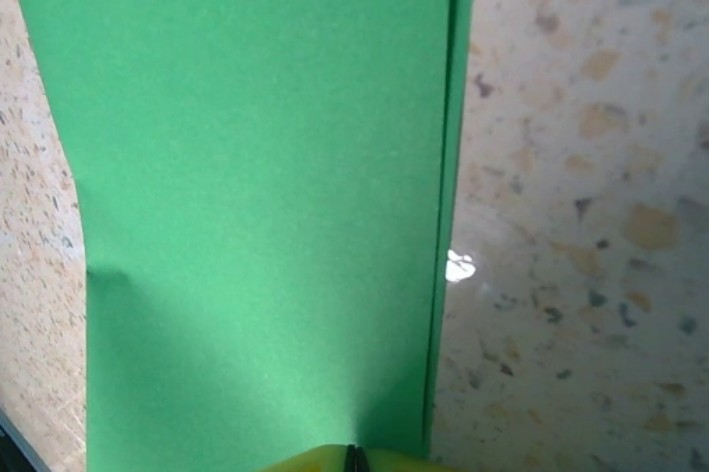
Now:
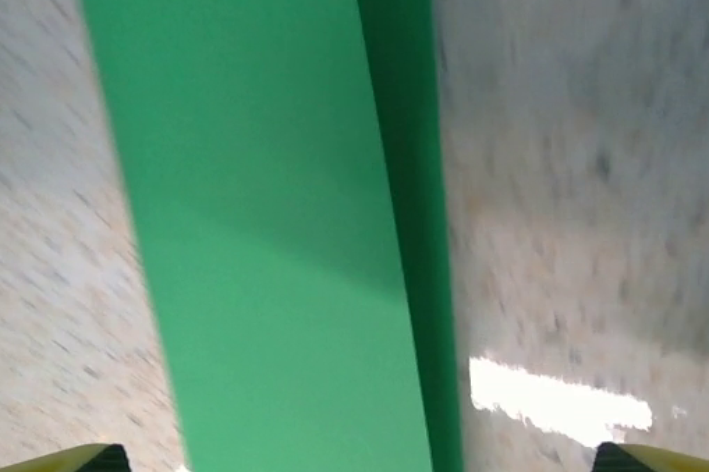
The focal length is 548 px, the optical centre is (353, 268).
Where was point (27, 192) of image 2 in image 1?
[19, 132]
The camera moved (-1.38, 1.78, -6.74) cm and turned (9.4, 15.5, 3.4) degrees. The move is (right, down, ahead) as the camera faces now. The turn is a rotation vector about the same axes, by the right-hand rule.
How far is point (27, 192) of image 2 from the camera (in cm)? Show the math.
Match in image 1: (19, 132)
Lens distortion: small
Without the rotation = (19, 132) rotated by (-9.4, -15.5, -3.4) degrees = (-224, 233)
Parallax in x = -224 - 27 = -251 px
Pixels from centre = -224 - 353 = -577 px
Depth = (focal length * move right - pixels from centre * move ahead) / parallax = (548 * (-1.38) - (-577) * (-6.74)) / (-251) = (-756.24 - 3888.98) / (-251) = -4645.22 / (-251) = 18.5 cm
